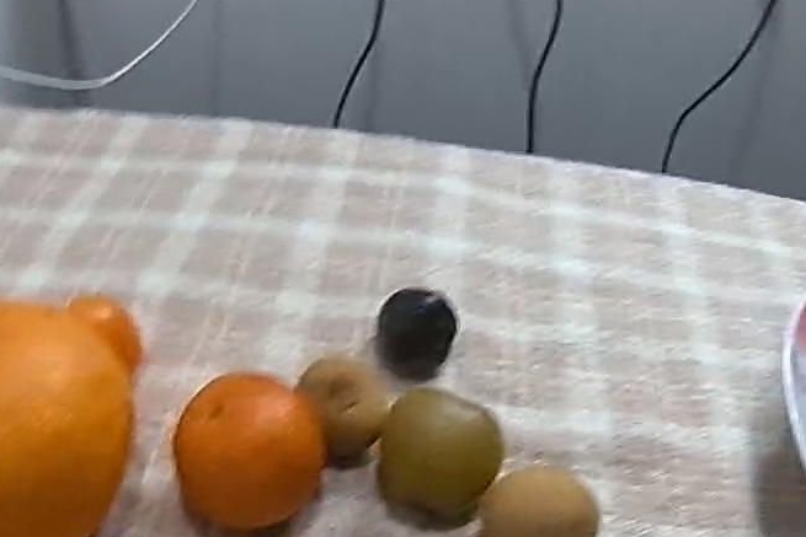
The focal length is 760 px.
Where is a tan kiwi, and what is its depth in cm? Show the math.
Position in the image: (535, 517)
Edges: (477, 518), (599, 523)
Span in pixels = √((599 - 477)² + (523 - 518)²) = 122 px
Physical span ≈ 3.1 cm
Distance from the camera = focal length × physical span / span in pixels = 760 × 3.1 / 122 = 19.3 cm
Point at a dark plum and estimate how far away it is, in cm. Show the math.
Position in the image: (416, 331)
Edges: (397, 383), (429, 289)
Span in pixels = √((429 - 397)² + (383 - 289)²) = 99 px
Physical span ≈ 3.1 cm
Distance from the camera = focal length × physical span / span in pixels = 760 × 3.1 / 99 = 23.8 cm
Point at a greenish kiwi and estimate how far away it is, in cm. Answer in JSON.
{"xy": [437, 455], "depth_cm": 19.0}
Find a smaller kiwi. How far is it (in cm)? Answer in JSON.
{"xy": [343, 403], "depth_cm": 20.2}
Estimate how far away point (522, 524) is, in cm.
18.1
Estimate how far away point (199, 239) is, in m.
0.268
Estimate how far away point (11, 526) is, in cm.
14.7
